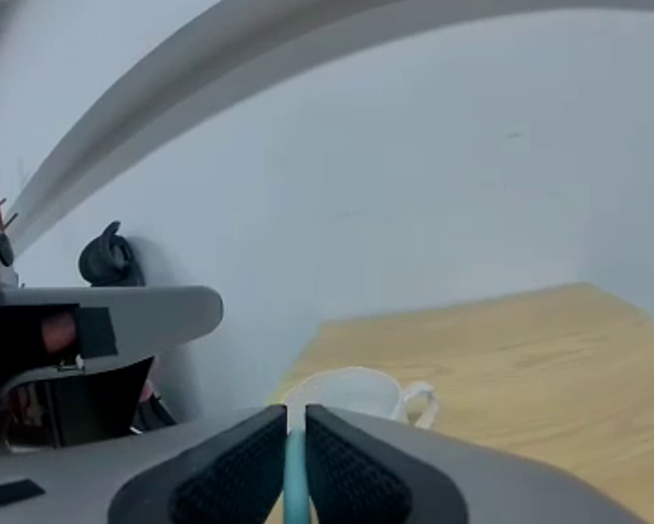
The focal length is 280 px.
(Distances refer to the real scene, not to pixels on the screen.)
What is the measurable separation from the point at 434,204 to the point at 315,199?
0.259 metres

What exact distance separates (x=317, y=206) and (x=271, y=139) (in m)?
0.201

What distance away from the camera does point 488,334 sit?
1.508 feet

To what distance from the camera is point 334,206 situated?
2.053ft

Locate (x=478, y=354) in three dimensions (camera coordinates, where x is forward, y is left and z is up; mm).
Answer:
(422, -250, -148)

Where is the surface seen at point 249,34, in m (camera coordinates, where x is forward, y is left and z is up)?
(0.575, 0.181, 0.576)

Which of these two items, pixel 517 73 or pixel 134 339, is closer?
pixel 134 339

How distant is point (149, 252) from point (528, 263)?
3.461ft

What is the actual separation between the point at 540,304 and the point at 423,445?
22.44 inches

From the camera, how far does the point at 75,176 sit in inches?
34.75

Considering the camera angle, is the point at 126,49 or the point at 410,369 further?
the point at 126,49

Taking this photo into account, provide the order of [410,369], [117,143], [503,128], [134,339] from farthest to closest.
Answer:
[117,143], [503,128], [410,369], [134,339]

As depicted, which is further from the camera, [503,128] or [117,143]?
[117,143]

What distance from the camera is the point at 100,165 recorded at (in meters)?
0.822

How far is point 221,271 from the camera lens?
29.42 inches

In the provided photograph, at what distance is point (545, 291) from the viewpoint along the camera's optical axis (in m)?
0.524

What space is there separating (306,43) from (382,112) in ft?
0.837

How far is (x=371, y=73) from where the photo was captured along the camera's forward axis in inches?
21.60

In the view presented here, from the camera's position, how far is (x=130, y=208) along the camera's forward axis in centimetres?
81.0

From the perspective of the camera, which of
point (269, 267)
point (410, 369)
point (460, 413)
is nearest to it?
point (460, 413)

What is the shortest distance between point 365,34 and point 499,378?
0.714m

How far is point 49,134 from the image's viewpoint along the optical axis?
2.231 feet

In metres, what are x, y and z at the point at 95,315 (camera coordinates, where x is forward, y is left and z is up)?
(0.082, 0.085, -0.020)
